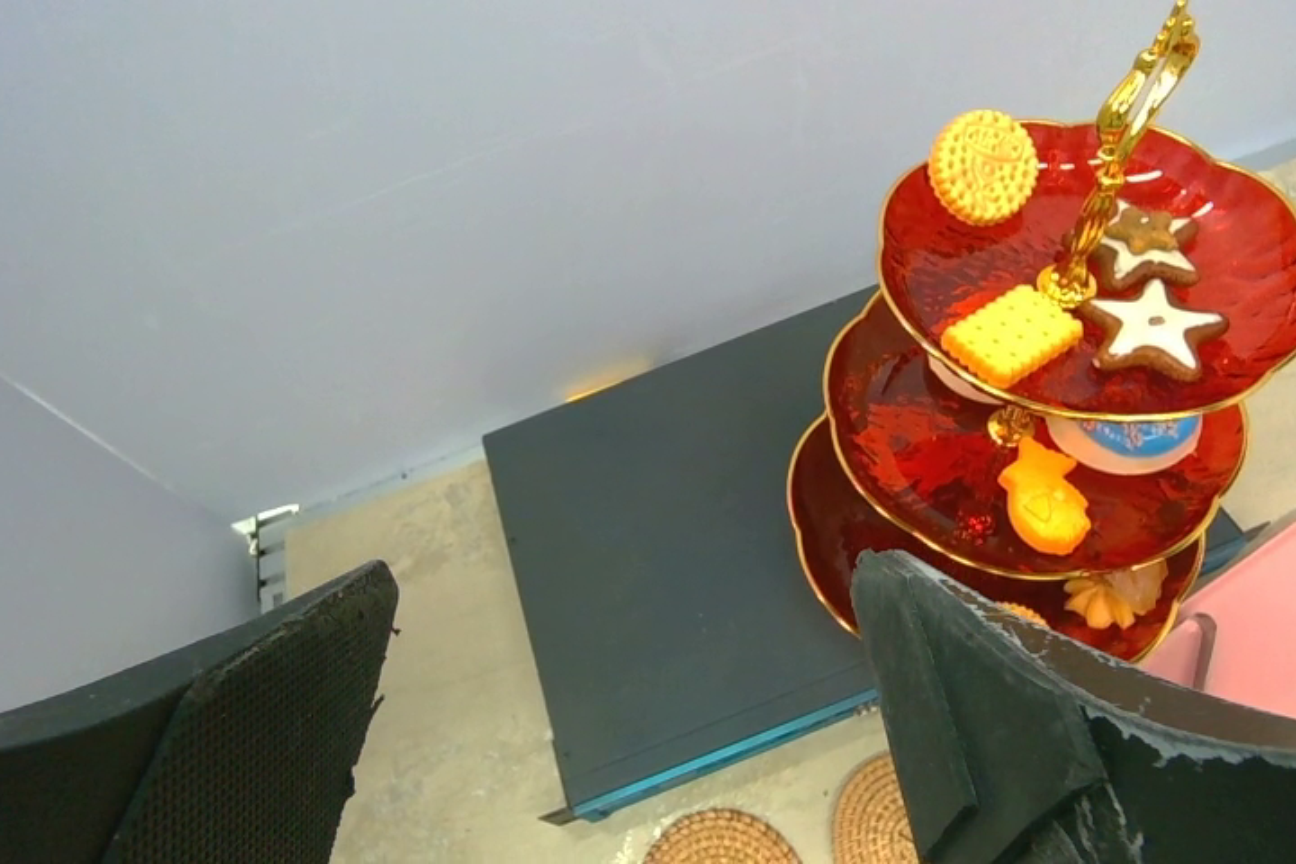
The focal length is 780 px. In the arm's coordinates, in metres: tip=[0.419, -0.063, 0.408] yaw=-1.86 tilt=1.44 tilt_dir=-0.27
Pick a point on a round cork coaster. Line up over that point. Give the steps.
Round cork coaster: pixel (870, 787)
Spot straight below the gripper: (776, 842)
Gap right in the picture ≈ 0.060 m
Gap up in the picture ≈ 0.027 m
Picture right, in the arm's axes = (cos(yaw), sin(yaw)) = (cos(-1.86), sin(-1.86)) = (-0.285, -0.958)
Picture up, in the arm's axes = (-sin(yaw), cos(yaw)) = (0.958, -0.285)
Move = gap right × picture right + gap up × picture up = 0.060 × (-0.285, -0.958) + 0.027 × (0.958, -0.285) = (0.009, -0.065) m
Goal = tip + move = (0.419, -0.063) + (0.009, -0.065) = (0.428, -0.128) m
Length of the move = √(0.009² + (-0.065)²) = 0.066 m
Lined up already (within 0.02 m)? 0.066 ≥ 0.02, so no
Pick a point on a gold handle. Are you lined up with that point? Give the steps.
Gold handle: pixel (1134, 103)
Spot straight below the gripper: (776, 842)
Gap right in the picture ≈ 0.153 m
Gap up in the picture ≈ 0.166 m
Picture right, in the arm's axes = (cos(yaw), sin(yaw)) = (cos(-1.86), sin(-1.86)) = (-0.285, -0.958)
Picture up, in the arm's axes = (-sin(yaw), cos(yaw)) = (0.958, -0.285)
Move = gap right × picture right + gap up × picture up = 0.153 × (-0.285, -0.958) + 0.166 × (0.958, -0.285) = (0.115, -0.194) m
Goal = tip + move = (0.419, -0.063) + (0.115, -0.194) = (0.534, -0.257) m
Length of the move = √(0.115² + (-0.194)²) = 0.226 m
Lined up (within 0.02 m)? 0.226 ≥ 0.02, so no
